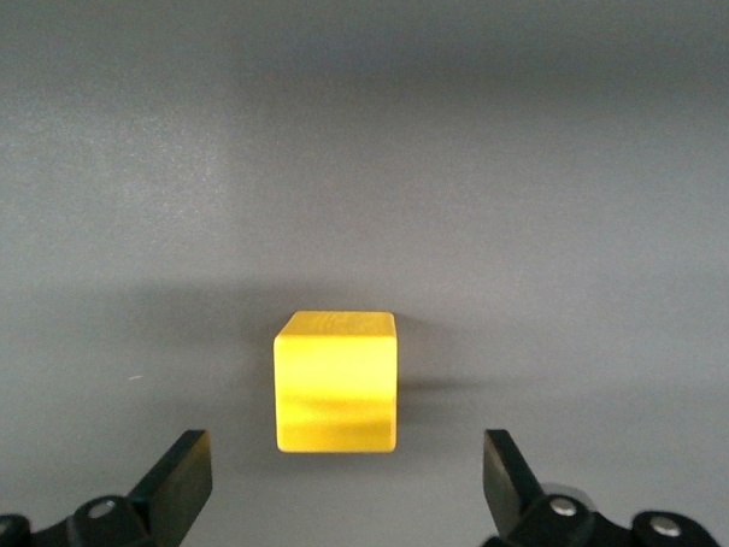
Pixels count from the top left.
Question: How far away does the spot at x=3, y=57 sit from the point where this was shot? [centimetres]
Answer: 22.0 centimetres

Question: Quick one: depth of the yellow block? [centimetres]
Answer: 18.1 centimetres

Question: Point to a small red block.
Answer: no small red block visible

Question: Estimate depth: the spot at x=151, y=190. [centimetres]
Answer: 22.7 centimetres

